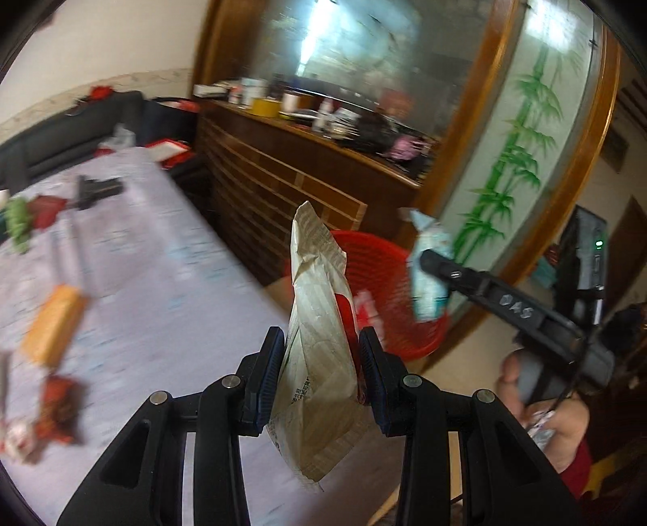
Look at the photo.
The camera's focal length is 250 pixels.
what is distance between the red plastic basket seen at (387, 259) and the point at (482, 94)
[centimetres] 38.4 cm
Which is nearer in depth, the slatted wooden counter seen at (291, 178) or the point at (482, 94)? the point at (482, 94)
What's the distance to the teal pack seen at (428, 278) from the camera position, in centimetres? 17.5 cm
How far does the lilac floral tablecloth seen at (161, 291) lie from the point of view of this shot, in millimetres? 243 mm
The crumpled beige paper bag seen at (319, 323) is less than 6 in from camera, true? yes
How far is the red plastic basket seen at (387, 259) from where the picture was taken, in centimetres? 37.4 cm
